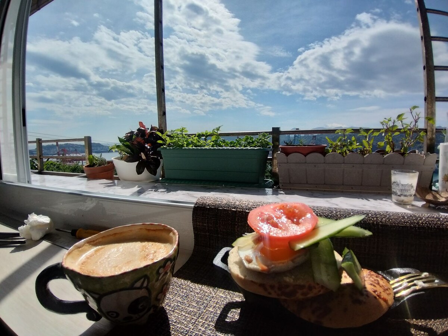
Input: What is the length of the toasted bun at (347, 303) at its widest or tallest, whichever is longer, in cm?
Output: 9.6 centimetres
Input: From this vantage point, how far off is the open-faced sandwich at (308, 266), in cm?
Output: 24.5 centimetres
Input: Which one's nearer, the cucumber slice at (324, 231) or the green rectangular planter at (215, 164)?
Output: The cucumber slice
